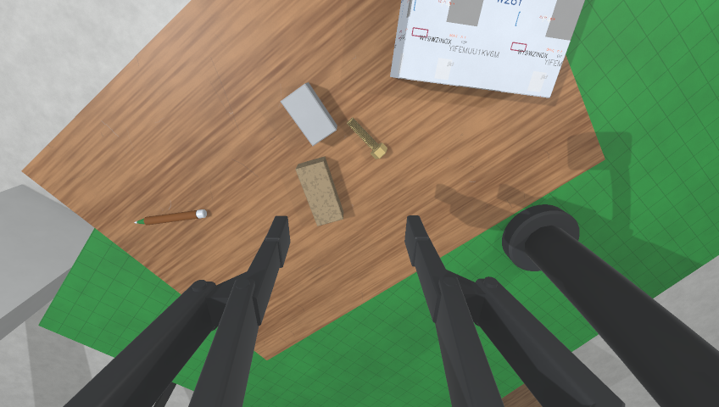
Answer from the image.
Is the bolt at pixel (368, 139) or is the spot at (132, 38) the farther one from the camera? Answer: My answer is the spot at (132, 38).
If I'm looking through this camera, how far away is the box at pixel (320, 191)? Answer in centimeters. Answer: Approximately 33.1 centimeters.
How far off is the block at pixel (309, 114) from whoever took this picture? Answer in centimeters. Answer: About 28.9 centimeters from the camera.
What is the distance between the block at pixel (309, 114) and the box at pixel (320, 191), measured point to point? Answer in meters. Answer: Somewhere around 0.084 meters.
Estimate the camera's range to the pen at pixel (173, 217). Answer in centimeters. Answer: 35.0 centimeters from the camera.
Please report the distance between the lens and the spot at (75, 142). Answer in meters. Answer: The depth is 0.319 meters.
